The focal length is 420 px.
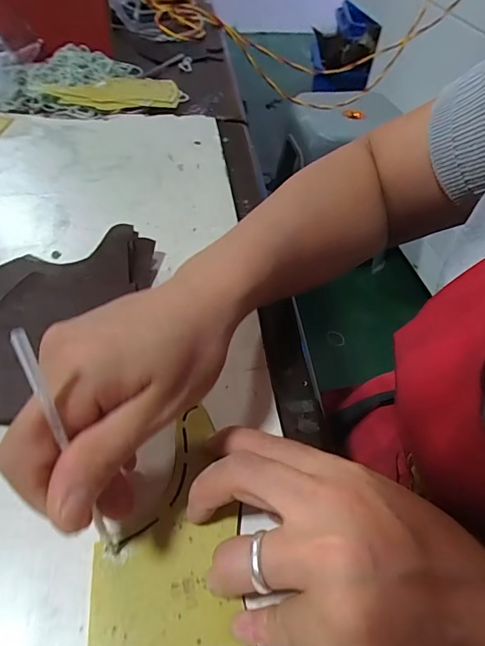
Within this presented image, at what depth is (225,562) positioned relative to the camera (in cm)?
16.4

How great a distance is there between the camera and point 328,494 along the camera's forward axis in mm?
173

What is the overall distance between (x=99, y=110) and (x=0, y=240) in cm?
23.8

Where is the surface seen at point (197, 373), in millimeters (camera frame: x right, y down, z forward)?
(-20, 22, 188)

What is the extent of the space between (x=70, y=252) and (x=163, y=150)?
17.3 cm

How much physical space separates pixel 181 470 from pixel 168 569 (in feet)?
0.158

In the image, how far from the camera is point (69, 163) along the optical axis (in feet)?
1.414

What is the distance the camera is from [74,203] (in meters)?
0.382

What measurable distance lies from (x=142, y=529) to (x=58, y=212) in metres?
0.280

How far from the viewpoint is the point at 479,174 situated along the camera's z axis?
0.817 feet

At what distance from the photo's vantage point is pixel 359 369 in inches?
21.89

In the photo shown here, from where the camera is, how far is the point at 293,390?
284 millimetres

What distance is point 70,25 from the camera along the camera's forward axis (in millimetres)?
664

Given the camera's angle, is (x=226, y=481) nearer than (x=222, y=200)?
Yes

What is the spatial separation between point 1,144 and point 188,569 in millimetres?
447

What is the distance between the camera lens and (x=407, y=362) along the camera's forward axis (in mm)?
217

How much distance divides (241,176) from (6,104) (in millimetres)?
291

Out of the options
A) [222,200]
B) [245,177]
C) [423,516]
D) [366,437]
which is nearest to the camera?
[423,516]

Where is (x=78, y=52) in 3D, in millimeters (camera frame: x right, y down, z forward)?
(-214, -353, 553)

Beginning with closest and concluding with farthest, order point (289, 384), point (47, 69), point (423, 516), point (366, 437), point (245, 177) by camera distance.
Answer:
1. point (423, 516)
2. point (289, 384)
3. point (366, 437)
4. point (245, 177)
5. point (47, 69)

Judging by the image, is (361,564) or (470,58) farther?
(470,58)

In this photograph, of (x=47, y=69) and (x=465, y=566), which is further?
(x=47, y=69)

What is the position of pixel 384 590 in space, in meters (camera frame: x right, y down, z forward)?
(0.048, 0.091, 0.144)
